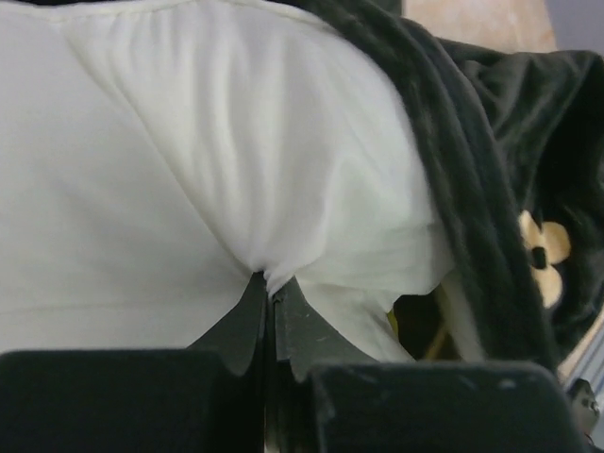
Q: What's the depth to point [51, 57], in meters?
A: 0.162 m from the camera.
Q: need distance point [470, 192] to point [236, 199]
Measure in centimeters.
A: 8.5 cm or so.
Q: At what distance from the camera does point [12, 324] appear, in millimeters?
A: It's roughly 158 mm from the lens.
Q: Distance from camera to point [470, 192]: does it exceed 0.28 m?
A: No.
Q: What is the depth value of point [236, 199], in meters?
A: Looks like 0.159 m.
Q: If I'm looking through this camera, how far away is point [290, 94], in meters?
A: The camera is 0.156 m from point [290, 94].
